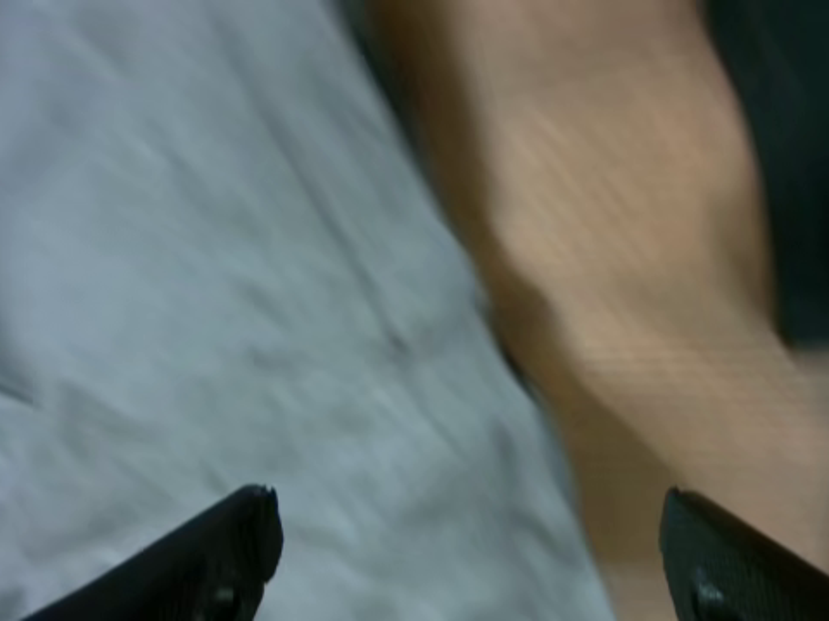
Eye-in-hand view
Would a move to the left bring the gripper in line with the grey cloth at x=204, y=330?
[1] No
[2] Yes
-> [2] Yes
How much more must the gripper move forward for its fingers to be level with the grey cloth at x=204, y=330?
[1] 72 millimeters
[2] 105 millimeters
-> [2] 105 millimeters
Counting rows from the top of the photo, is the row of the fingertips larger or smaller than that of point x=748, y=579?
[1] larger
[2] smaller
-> [2] smaller
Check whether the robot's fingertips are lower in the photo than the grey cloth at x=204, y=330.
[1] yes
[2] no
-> [1] yes
